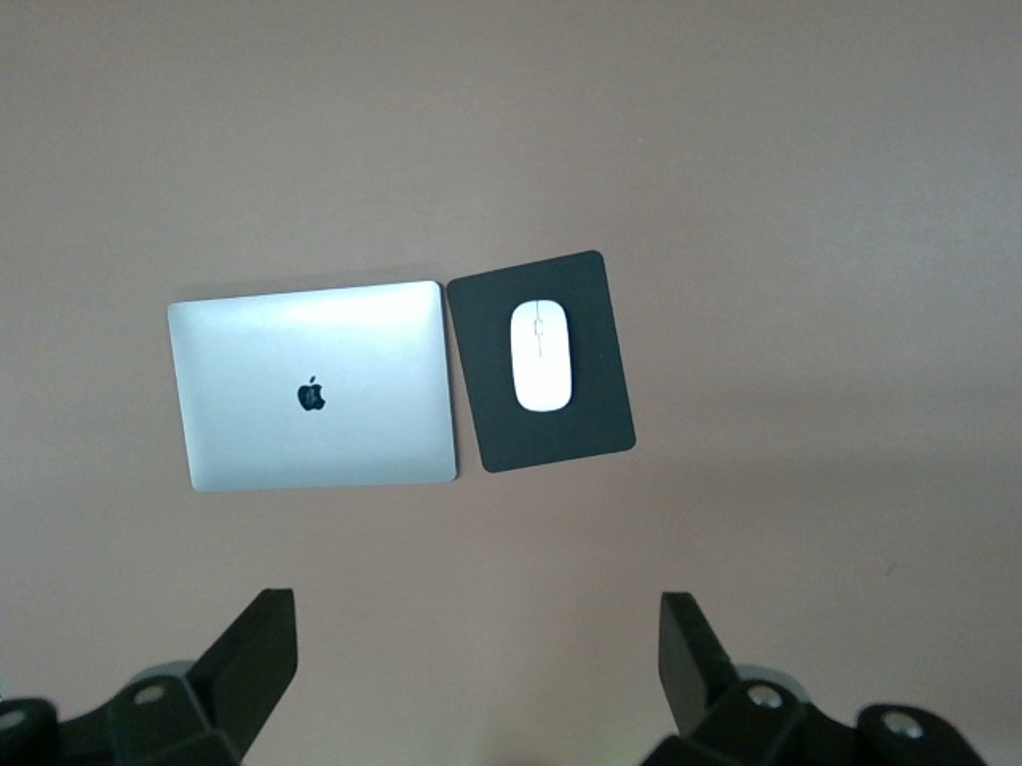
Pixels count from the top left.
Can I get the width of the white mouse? 5.6 centimetres.
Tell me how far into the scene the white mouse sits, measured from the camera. 61.8 centimetres.
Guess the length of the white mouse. 11.1 centimetres.
